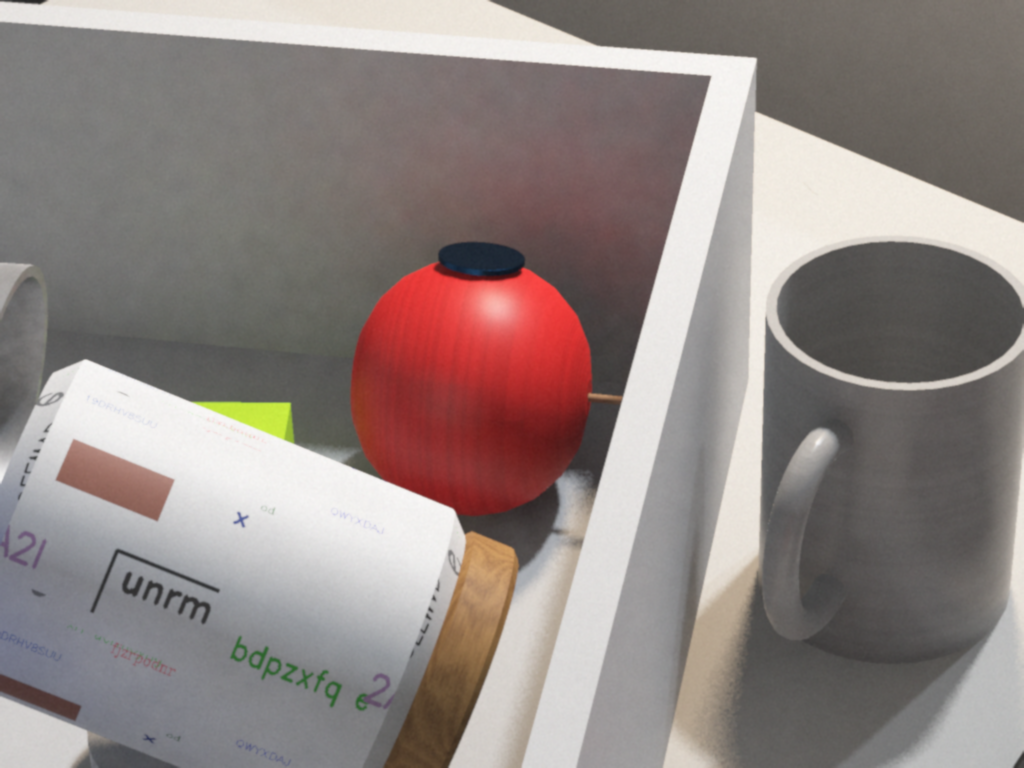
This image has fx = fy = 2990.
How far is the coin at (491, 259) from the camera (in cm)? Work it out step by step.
Real size ≈ 2.6 cm
Endpoints: (438, 259), (524, 259)
Apparent size = 524 - 438 = 86 px
Distance from the camera = focal length · real size / apparent size = 2990 · 2.6 / 86 = 90.4 cm
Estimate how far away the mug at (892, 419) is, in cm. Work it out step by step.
Real size ≈ 12.2 cm
Endpoints: (886, 663), (898, 236)
Apparent size = √((898 - 886)² + (663 - 236)²) = 427 px
Distance from the camera = focal length · real size / apparent size = 2990 · 12.2 / 427 = 85.4 cm
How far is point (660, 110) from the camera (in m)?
0.899
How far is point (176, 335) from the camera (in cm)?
98.6
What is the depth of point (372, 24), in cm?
115.9
